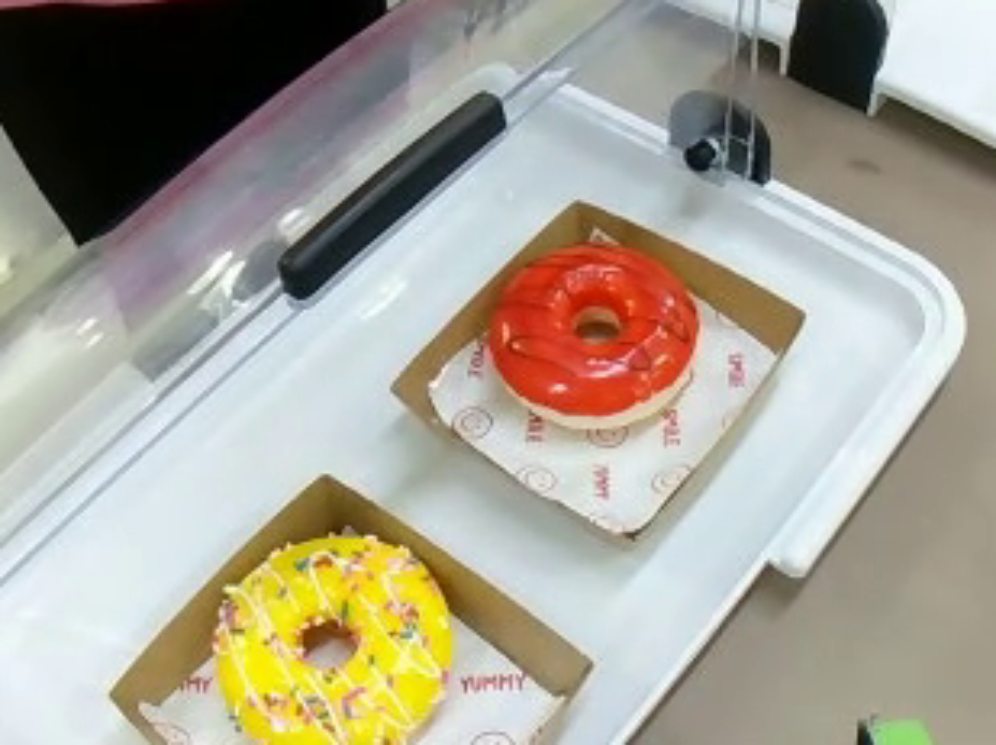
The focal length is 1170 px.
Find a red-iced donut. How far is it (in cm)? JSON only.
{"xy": [591, 330], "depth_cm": 51.9}
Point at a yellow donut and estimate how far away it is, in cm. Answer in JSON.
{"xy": [356, 588], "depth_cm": 44.4}
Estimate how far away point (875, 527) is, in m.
0.488
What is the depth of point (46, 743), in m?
0.442
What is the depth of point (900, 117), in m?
0.629
